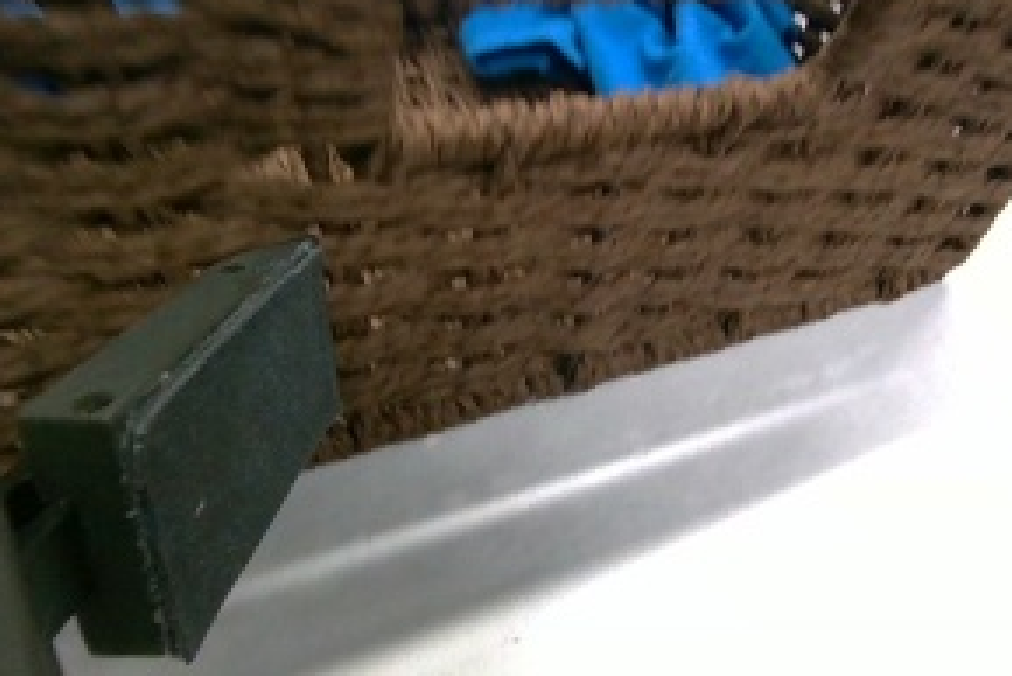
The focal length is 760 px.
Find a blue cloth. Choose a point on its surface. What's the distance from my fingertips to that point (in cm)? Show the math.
Where the fingertips would meet: pixel (677, 269), depth ≈ 11.2 cm
Blue cloth: pixel (639, 43), depth ≈ 25.1 cm
Ahead = object depth − fingertip depth = 25.1 − 11.2 = 13.9 cm
Right of the fingertips ≈ 0.0 cm
Down from the fingertips ≈ -7.2 cm
Distance = √(ahead² + right² + down²) = √(13.9² + 0.0² + (-7.2)²) = 15.7 cm
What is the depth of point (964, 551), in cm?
16.5
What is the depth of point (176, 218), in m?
0.101
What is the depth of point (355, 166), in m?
0.111
